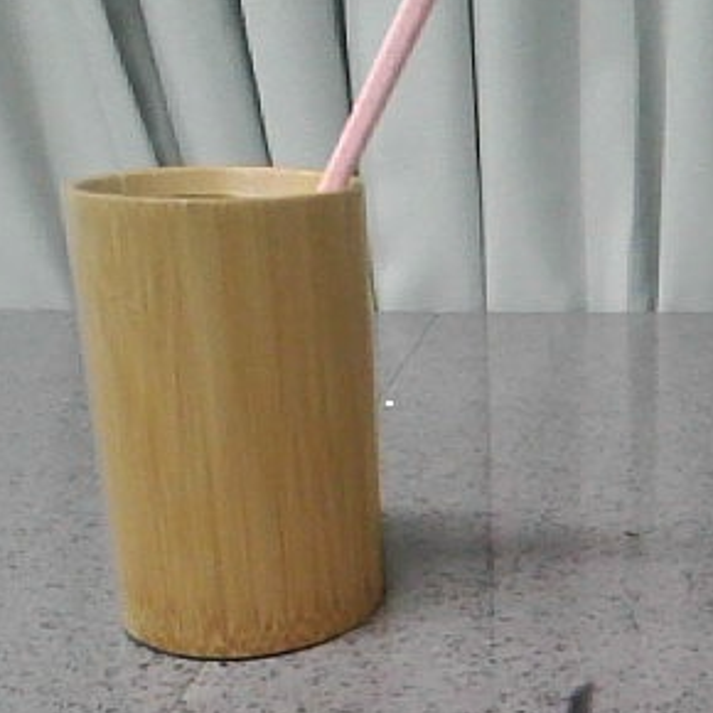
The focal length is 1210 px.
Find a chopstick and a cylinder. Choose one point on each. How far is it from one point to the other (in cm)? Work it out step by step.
Chopstick: pixel (392, 62), depth ≈ 32.3 cm
Cylinder: pixel (232, 409), depth ≈ 32.3 cm
Gap in the image plane ≈ 10.1 cm
Depth gap = 32.3 − 32.3 = 0.0 cm
Total distance = √(gap in the image plane² + depth gap²) = √(10.1² + 0.0²) = 10.1 cm
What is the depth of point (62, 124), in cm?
74.2
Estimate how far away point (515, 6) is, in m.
0.70
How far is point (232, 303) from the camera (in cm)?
31.4
